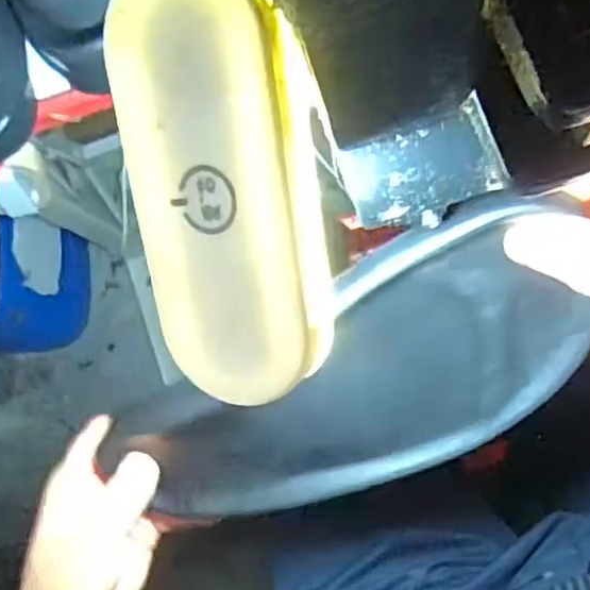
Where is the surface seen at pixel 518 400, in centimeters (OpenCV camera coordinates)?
(9.5, 4.4, 29.8)

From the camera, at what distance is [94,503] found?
38.8cm

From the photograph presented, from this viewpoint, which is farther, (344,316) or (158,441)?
(158,441)

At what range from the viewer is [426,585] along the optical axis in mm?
479

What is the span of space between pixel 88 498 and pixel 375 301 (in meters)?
0.212

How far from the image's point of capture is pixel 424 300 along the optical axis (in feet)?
0.890

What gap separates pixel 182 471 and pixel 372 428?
0.387 ft

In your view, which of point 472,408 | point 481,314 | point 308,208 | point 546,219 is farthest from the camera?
point 472,408

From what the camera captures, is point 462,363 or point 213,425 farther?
point 213,425

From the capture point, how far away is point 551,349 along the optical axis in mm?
279

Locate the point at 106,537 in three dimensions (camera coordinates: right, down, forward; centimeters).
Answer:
(-9.8, 12.6, 37.9)

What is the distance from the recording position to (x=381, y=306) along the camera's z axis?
27.5 centimetres

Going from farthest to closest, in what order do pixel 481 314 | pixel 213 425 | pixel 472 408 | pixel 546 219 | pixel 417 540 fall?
pixel 417 540
pixel 213 425
pixel 472 408
pixel 481 314
pixel 546 219

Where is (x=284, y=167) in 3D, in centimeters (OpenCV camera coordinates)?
(-0.2, -2.2, 13.0)

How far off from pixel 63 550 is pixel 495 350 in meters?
0.248

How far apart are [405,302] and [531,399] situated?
0.241 ft

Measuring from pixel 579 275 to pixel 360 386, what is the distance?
0.105 meters

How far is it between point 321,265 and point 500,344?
0.164m

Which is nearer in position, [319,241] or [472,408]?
[319,241]

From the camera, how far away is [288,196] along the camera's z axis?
0.429ft

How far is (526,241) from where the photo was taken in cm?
24.5

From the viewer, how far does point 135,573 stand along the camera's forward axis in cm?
41.6

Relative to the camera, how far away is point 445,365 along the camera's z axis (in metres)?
0.297
